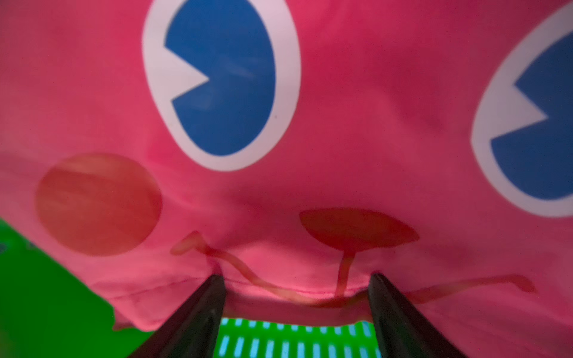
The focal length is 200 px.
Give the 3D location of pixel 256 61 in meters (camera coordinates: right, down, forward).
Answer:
(-0.010, -0.033, 0.061)

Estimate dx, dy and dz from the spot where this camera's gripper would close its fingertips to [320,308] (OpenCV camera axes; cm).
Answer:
(1.0, 0.6, -0.1)

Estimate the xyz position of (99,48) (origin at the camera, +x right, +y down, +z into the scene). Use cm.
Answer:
(-5.5, -3.5, 5.8)

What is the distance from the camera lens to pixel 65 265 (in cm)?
8.3

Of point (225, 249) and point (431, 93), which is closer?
point (431, 93)

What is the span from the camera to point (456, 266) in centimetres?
8.2

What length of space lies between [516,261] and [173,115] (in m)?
0.14

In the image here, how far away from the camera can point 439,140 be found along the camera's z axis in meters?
0.07

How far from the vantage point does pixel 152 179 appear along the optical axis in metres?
0.08

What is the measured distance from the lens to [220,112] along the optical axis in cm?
6.7

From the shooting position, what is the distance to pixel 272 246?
3.29 inches

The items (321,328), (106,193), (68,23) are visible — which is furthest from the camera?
(321,328)

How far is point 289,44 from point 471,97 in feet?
0.19

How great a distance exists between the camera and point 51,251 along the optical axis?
0.263ft

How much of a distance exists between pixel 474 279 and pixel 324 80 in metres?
0.10

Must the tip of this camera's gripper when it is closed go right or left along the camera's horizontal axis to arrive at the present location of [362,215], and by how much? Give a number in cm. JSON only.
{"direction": "right", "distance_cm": 2.4}

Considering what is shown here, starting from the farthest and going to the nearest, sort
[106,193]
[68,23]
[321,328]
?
1. [321,328]
2. [106,193]
3. [68,23]

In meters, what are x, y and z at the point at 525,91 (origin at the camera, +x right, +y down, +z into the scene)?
(0.070, -0.023, 0.059)

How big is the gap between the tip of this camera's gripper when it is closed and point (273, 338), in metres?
0.02

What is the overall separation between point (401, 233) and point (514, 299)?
2.18 inches

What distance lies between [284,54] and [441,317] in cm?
12.2

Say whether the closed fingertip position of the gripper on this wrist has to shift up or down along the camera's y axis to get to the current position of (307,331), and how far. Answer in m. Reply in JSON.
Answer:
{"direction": "down", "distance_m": 0.021}

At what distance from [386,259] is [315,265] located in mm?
30

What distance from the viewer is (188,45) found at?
59 millimetres

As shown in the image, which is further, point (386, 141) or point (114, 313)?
point (114, 313)

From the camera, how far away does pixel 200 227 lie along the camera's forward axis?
8.3 cm
